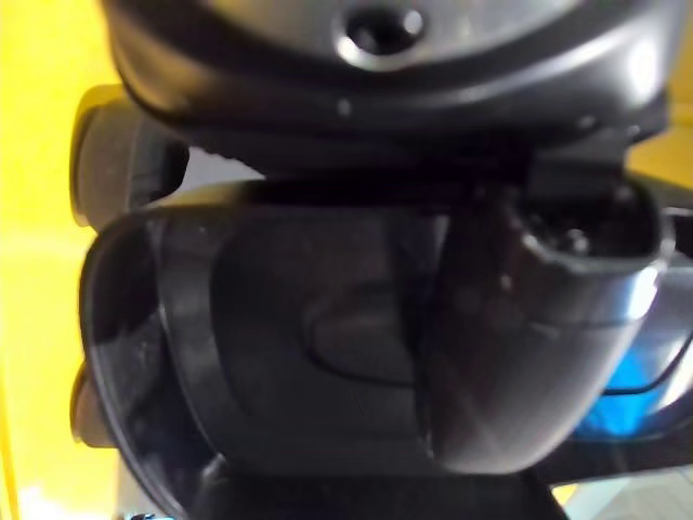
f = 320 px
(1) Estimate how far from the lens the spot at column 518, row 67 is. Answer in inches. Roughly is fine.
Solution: 2 inches
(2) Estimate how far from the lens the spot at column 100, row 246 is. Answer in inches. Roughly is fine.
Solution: 3 inches
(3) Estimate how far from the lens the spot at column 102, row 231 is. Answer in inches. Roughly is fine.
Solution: 3 inches
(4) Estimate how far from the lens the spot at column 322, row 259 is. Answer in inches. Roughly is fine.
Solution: 4 inches
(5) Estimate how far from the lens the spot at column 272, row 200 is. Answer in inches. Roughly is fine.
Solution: 3 inches
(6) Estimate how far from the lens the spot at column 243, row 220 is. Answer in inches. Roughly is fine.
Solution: 3 inches
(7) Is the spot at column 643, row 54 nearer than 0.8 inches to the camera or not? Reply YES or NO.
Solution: NO
